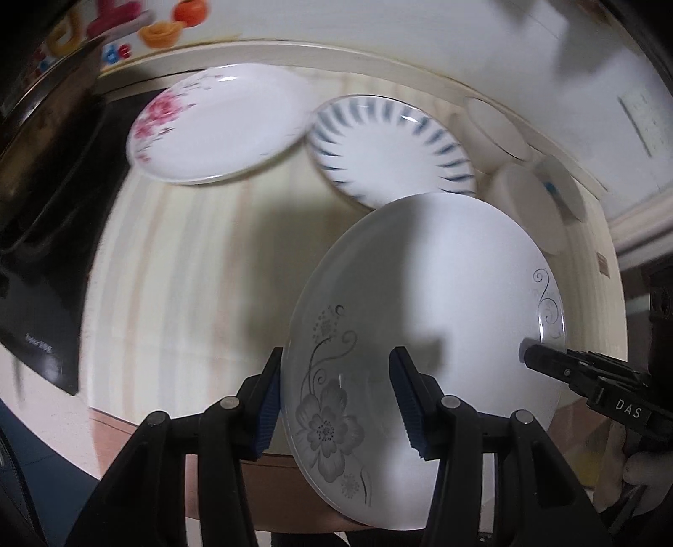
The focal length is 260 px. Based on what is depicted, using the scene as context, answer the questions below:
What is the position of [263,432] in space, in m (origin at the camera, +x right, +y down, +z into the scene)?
(-0.025, 0.047, 0.071)

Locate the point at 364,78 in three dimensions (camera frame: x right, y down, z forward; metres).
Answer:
(0.037, -0.318, 0.298)

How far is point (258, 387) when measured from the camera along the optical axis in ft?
0.272

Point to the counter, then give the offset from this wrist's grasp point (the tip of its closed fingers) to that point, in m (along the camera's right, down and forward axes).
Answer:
[177,269], offset (-0.140, -0.049, 0.061)

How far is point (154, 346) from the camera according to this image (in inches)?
6.75

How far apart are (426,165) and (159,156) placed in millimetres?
313

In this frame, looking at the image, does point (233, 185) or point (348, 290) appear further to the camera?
point (233, 185)

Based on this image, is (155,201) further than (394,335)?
Yes

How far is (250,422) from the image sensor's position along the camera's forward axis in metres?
0.068

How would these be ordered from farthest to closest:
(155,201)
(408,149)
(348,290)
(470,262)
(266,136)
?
(408,149) > (266,136) > (155,201) > (470,262) > (348,290)

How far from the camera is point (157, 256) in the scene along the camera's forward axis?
0.620 feet

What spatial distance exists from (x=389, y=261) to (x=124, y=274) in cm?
23.0

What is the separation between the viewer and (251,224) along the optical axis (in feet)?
0.701

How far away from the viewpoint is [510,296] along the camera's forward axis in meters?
0.151

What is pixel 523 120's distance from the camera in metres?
0.324

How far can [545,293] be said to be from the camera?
14.8 centimetres

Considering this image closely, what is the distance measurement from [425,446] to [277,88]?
384 millimetres

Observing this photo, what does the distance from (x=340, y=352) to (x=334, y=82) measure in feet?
1.182
